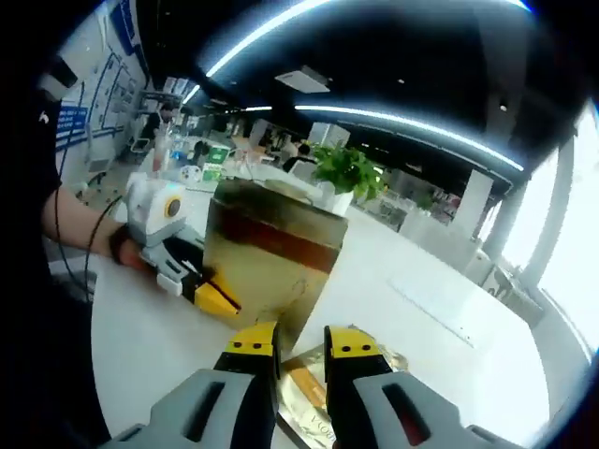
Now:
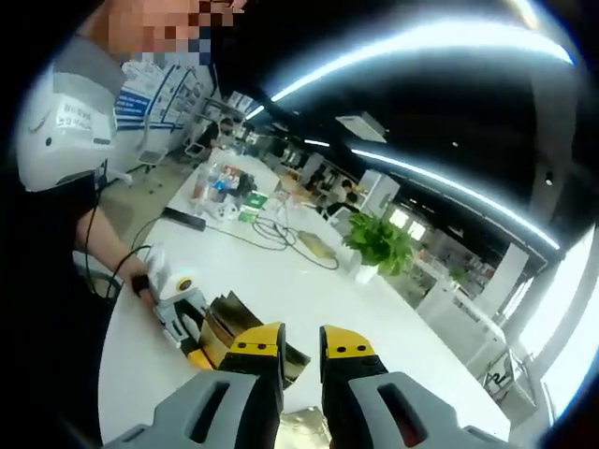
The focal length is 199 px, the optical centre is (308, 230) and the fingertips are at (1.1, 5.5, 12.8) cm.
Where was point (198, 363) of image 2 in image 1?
[209, 299]
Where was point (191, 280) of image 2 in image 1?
[179, 200]
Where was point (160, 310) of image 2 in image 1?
[148, 251]
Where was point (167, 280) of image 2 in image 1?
[151, 204]
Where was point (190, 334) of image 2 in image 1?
[190, 269]
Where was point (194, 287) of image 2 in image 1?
[182, 216]
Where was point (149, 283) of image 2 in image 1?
[129, 229]
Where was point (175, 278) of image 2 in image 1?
[161, 197]
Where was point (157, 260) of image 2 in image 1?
[137, 186]
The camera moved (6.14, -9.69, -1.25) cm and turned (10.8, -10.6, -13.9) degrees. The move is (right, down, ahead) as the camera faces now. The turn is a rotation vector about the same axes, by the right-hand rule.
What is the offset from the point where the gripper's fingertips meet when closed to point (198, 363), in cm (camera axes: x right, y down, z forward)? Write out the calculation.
In image 1: (209, 299)
Lens distortion: too large to triangulate
Depth by eye ≈ 19.2 cm
Right of the camera ≈ -14.8 cm
Down from the camera ≈ 17.8 cm
From the fingertips = (right, down, depth) − fingertips = (-14.8, 17.8, 19.2) − (1.1, 5.5, 12.8) = (-15.9, 12.3, 6.4) cm
Between the fingers? no
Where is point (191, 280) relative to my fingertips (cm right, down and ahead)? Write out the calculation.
In image 1: (179, 200)
Lens distortion: too large to triangulate
Depth by eye ≈ 24.3 cm
Right of the camera ≈ -16.8 cm
Down from the camera ≈ 7.1 cm
From the fingertips = (right, down, depth) − fingertips = (-16.8, 7.1, 24.3) − (1.1, 5.5, 12.8) = (-17.9, 1.6, 11.5) cm
Between the fingers? no
